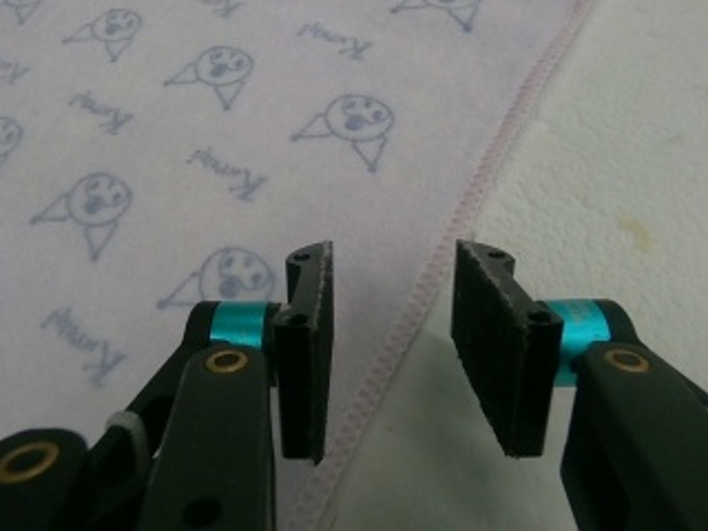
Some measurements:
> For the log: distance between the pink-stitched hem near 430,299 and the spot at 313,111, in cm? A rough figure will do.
The distance is about 7 centimetres.
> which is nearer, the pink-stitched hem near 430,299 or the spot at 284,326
The spot at 284,326 sits closer.
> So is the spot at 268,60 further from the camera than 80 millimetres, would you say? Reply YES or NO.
YES
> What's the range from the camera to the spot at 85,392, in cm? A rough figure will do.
It's roughly 10 centimetres from the lens.
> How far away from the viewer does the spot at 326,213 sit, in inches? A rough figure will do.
Looks like 5 inches.
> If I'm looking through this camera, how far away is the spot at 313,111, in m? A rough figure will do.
I'd say 0.15 metres.
